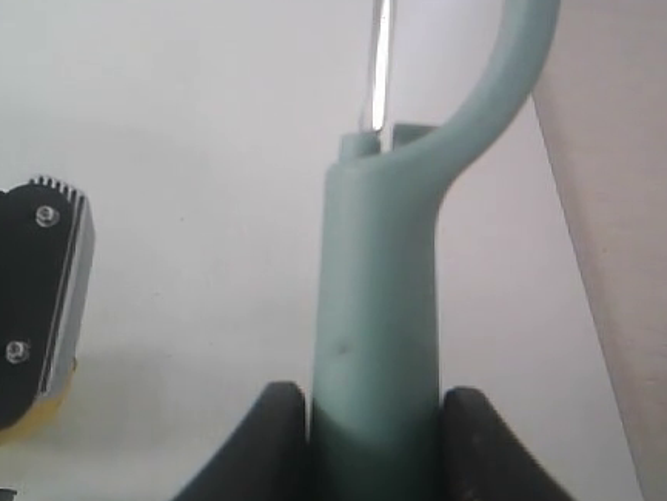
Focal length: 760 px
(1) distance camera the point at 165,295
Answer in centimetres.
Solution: approx. 46.0 cm
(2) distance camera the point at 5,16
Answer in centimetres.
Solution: approx. 53.8 cm
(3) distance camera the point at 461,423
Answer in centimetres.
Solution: approx. 10.3 cm
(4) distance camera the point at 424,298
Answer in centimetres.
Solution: approx. 10.9 cm
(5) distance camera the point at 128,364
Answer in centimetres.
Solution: approx. 43.3 cm
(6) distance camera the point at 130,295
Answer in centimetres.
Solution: approx. 45.5 cm
